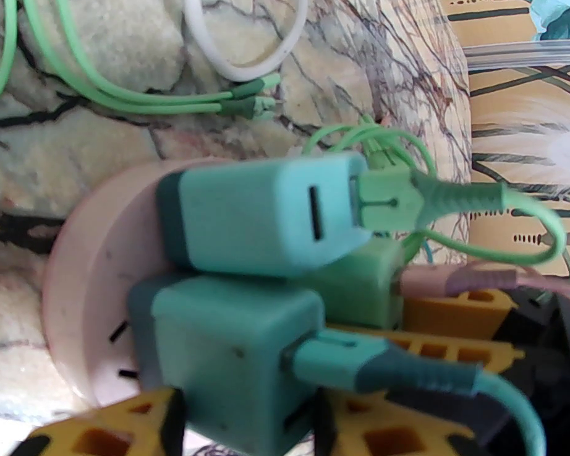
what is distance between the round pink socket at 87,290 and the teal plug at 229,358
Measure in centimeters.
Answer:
A string stretched from the round pink socket at 87,290 to the teal plug at 229,358 would measure 4.1cm.
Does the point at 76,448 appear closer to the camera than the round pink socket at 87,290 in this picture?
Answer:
yes
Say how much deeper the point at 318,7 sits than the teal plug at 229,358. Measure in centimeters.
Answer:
From the camera, the point at 318,7 is more distant than the teal plug at 229,358 by 15.3cm.
